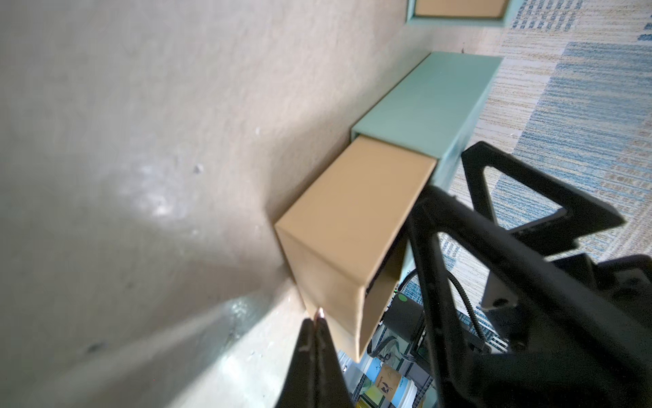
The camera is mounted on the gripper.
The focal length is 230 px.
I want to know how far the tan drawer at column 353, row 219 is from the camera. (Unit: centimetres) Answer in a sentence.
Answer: From where the picture was taken, the tan drawer at column 353, row 219 is about 6.9cm away.
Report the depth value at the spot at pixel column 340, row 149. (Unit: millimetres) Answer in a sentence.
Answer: The distance from the camera to the spot at pixel column 340, row 149 is 91mm.
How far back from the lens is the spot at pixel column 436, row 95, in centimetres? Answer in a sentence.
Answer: The estimated depth of the spot at pixel column 436, row 95 from the camera is 10.4cm.
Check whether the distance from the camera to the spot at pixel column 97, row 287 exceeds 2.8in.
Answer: No
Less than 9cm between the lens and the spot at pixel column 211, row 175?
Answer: Yes
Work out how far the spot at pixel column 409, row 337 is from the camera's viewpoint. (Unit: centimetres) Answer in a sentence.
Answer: In camera coordinates, the spot at pixel column 409, row 337 has a depth of 35.8cm.
